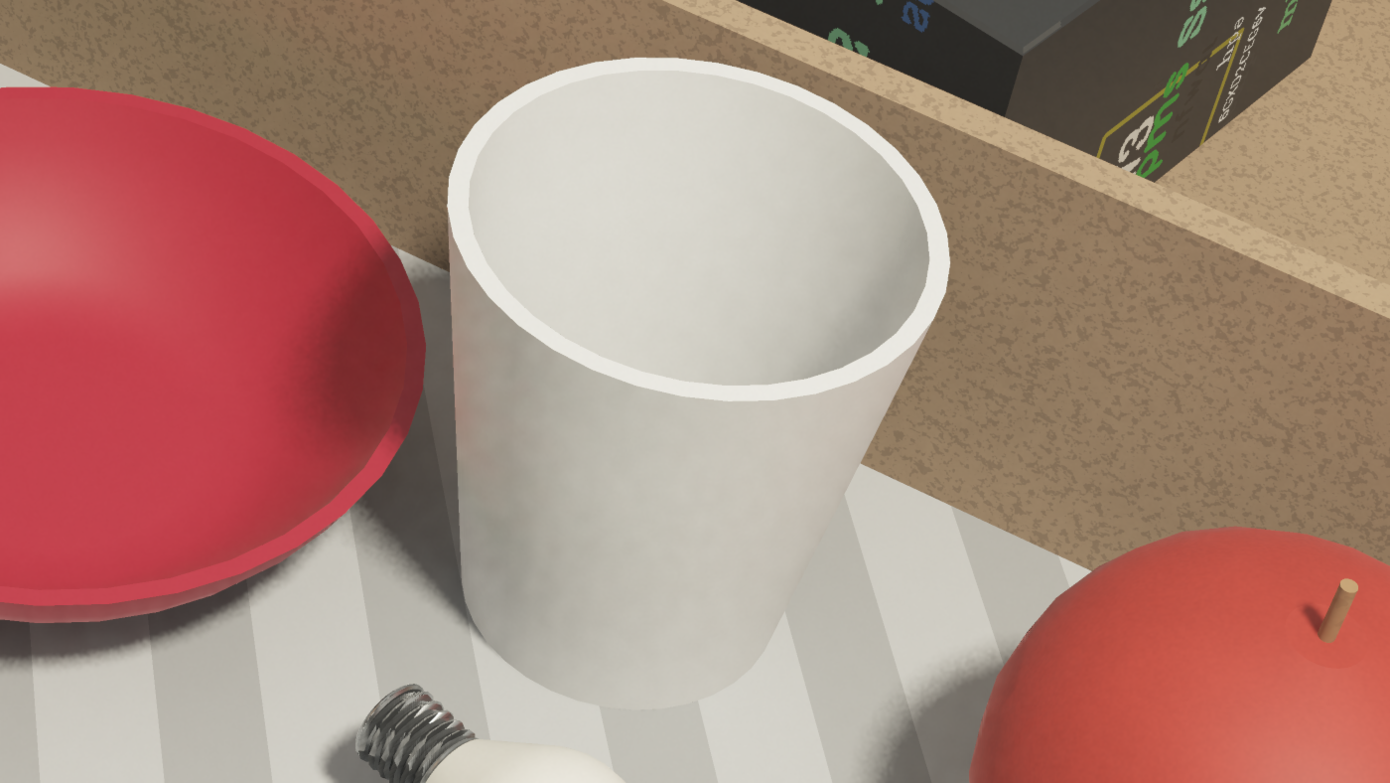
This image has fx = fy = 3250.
If I'm looking through this camera, how far away is the cup at column 684, row 277? I need it in m. Round it.
0.52 metres
Work out how far the spot at column 985, row 442 is from the camera's viewpoint. I need it in m. Round it.
0.54 metres
Compute the depth of the spot at column 1329, row 637 in camera coordinates. I need it in m. Round it.
0.44 metres
Estimate depth: the spot at column 379, row 96. I need it in m. Round it.
0.55 metres
